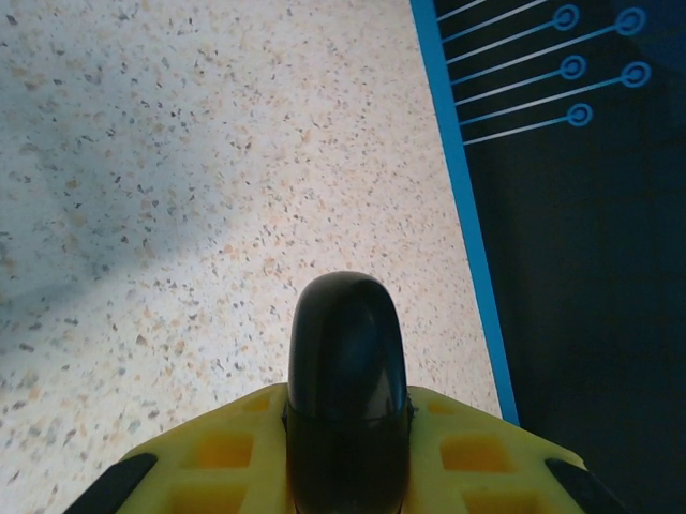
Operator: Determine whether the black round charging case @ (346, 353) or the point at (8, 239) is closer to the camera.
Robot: the black round charging case @ (346, 353)
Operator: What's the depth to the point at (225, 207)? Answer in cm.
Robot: 16.3 centimetres
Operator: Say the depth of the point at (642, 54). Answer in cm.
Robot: 29.7 centimetres
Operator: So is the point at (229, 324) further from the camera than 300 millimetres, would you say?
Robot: no
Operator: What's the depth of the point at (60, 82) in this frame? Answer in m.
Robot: 0.121 metres
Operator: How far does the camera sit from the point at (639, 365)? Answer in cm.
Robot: 36.9 centimetres
